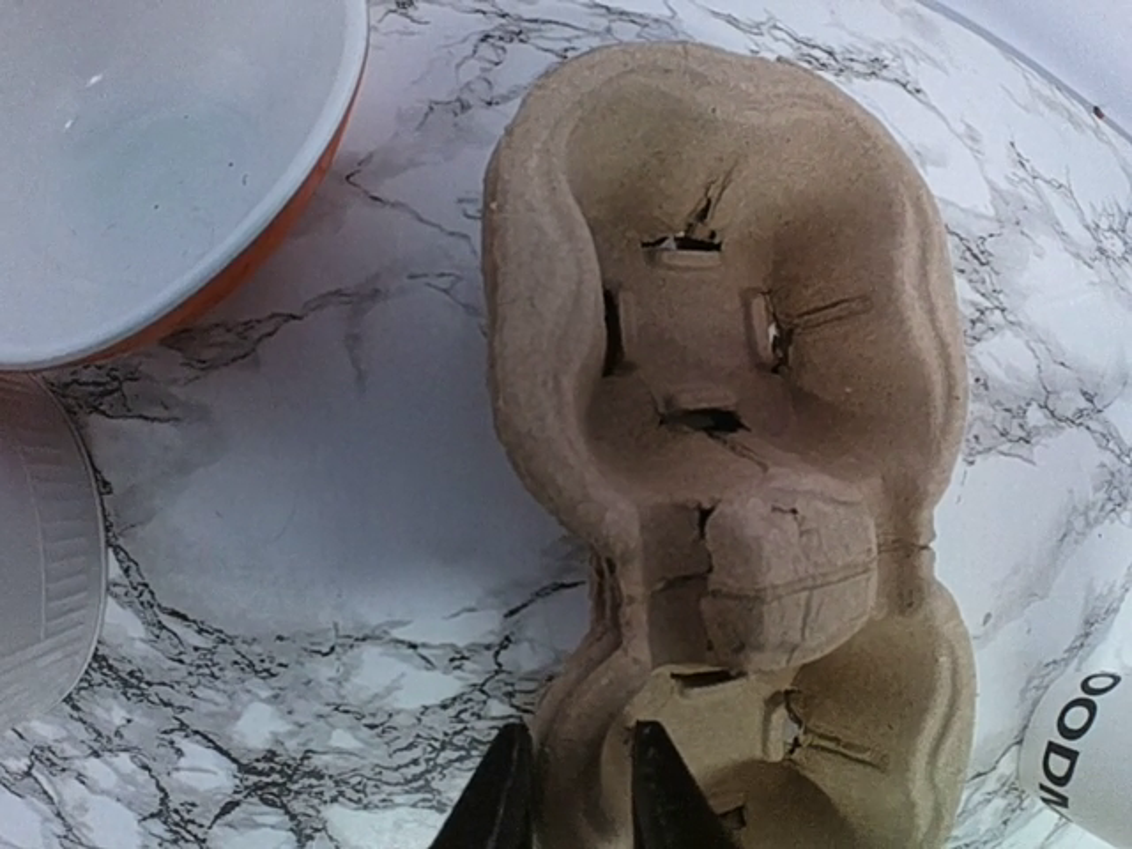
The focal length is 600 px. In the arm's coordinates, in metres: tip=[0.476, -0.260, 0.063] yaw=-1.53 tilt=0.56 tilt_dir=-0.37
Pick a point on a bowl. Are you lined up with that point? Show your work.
Bowl: at (170, 137)
Spot straight below the gripper: (582, 746)
Error right in the picture ≈ -0.100 m
Error up in the picture ≈ 0.137 m
Picture right, in the arm's axes = (cos(yaw), sin(yaw)) = (cos(-1.53), sin(-1.53)) = (0.041, -0.999)
Picture up, in the arm's axes = (-sin(yaw), cos(yaw)) = (0.999, 0.041)
Move = error right · picture right + error up · picture up = -0.100 · (0.041, -0.999) + 0.137 · (0.999, 0.041) = (0.133, 0.106) m
Goal = tip + move = (0.476, -0.260) + (0.133, 0.106) = (0.609, -0.154) m
Length of the move = √(0.133² + 0.106²) = 0.170 m
Lined up (within 0.02 m)? 0.170 ≥ 0.02, so no
